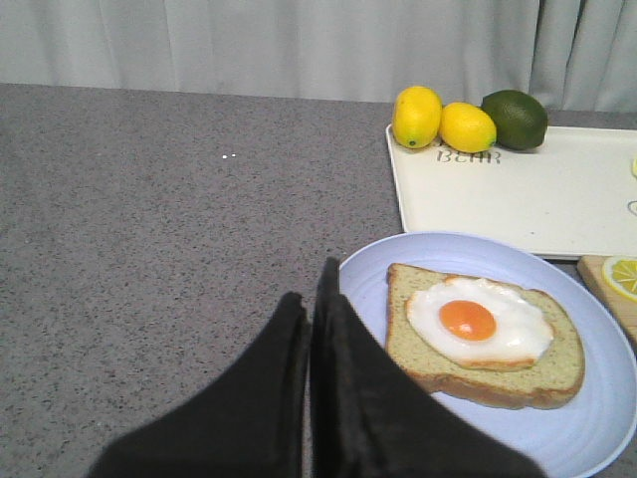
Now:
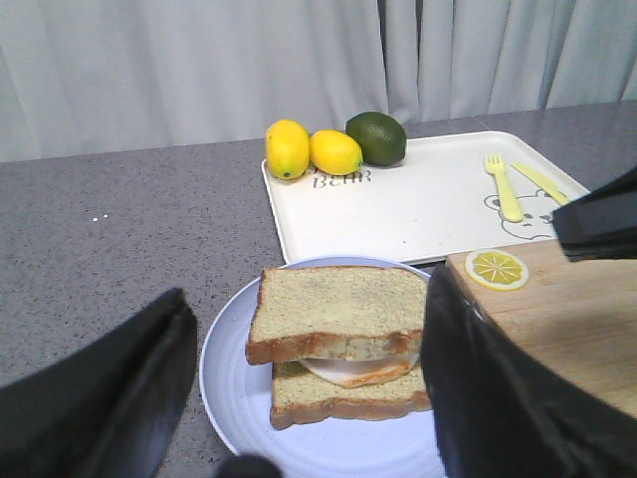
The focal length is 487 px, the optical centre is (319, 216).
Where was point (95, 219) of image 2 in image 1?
[224, 156]
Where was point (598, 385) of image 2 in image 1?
out of view
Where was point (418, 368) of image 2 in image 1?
[542, 366]
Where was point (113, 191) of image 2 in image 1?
[242, 133]
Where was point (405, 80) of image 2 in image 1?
[554, 61]
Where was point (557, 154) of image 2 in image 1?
out of view
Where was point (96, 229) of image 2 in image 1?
[224, 166]
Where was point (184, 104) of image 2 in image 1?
[319, 57]
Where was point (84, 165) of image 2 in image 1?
[216, 104]
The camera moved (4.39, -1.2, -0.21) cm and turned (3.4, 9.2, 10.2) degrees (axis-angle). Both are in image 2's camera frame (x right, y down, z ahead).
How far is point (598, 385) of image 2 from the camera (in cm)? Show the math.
In image 1: out of view, so can't triangulate
Depth by eye ≈ 35.8 cm
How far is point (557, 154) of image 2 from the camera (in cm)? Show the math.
In image 1: out of view, so can't triangulate
Depth by eye ≈ 70.5 cm
